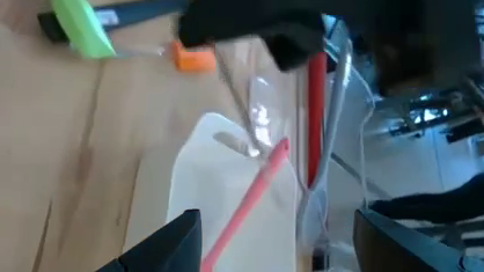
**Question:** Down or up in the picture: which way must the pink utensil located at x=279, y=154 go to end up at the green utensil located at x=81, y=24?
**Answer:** up

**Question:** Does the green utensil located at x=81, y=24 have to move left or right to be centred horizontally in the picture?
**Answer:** right

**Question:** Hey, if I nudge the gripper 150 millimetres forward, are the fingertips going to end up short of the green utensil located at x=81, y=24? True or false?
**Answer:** True.

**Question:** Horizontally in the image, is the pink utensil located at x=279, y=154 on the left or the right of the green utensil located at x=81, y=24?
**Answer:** right

